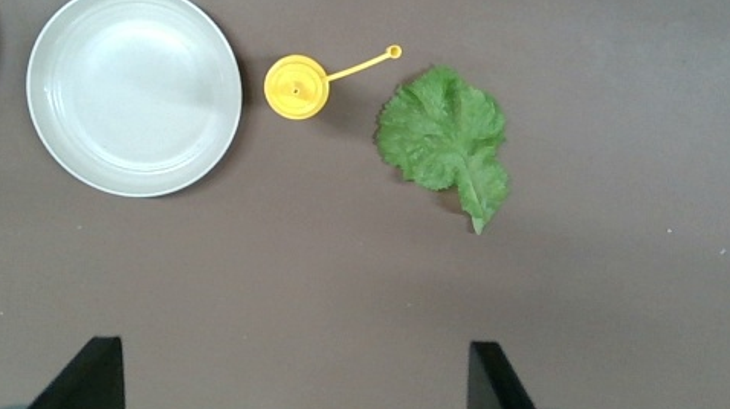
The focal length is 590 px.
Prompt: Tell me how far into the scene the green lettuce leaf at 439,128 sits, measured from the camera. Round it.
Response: 58 cm, roughly.

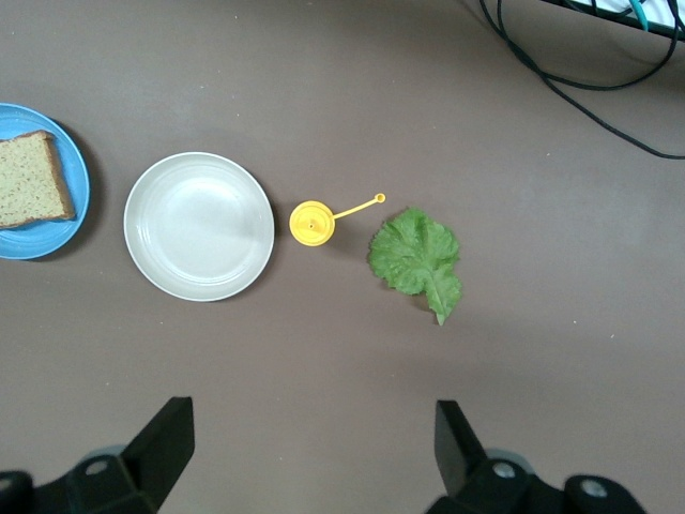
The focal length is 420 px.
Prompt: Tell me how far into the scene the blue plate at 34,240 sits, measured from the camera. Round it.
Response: 56 cm, roughly.

